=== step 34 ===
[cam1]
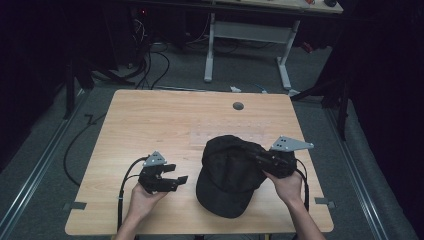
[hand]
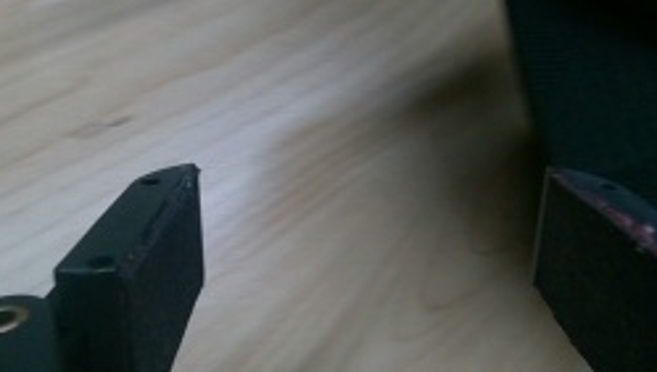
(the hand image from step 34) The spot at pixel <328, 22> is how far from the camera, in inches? 9.4
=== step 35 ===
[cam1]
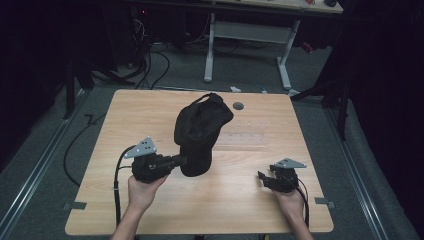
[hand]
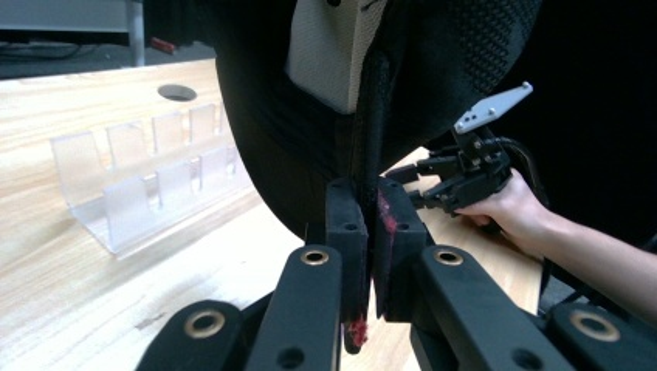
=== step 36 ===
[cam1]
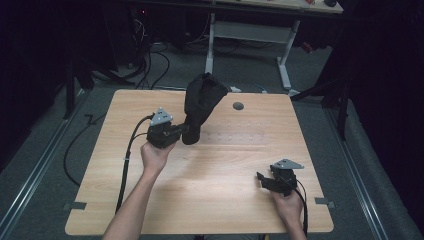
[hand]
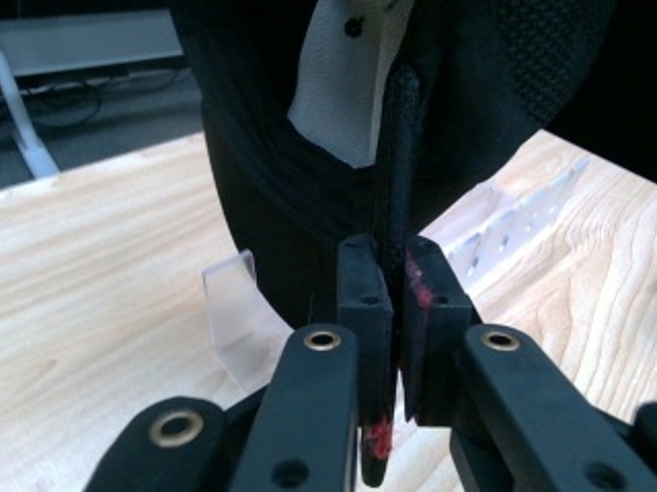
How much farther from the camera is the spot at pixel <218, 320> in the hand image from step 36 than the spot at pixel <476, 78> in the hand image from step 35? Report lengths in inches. 6.2
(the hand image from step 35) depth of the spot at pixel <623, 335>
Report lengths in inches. 2.1
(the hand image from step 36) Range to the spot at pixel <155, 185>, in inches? 14.4
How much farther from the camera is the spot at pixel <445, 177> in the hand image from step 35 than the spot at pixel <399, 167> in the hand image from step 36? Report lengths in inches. 12.7
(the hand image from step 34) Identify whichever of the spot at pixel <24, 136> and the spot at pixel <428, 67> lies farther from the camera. spot at pixel <428, 67>
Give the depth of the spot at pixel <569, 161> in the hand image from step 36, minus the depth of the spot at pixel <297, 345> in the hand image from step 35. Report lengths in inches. 16.5
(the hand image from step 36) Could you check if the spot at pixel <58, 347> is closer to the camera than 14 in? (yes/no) Yes
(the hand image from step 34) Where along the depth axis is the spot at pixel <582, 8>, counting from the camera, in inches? 6.0
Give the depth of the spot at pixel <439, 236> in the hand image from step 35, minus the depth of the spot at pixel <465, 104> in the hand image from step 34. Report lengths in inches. 6.1
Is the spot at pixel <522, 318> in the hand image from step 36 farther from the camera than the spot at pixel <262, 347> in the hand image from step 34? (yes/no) Yes
